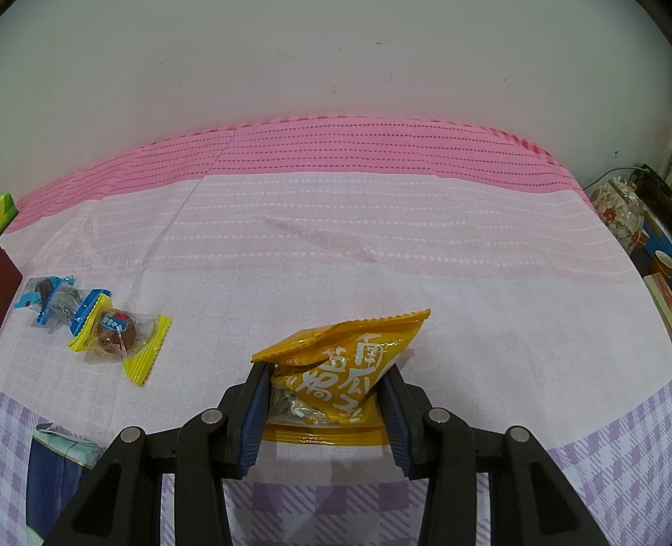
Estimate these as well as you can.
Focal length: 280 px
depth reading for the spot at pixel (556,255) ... 19.1 cm.
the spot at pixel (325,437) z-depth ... 10.2 cm.
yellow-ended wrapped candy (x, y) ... (117,334)
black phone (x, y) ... Not in this picture.
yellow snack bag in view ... YES.
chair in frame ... NO.
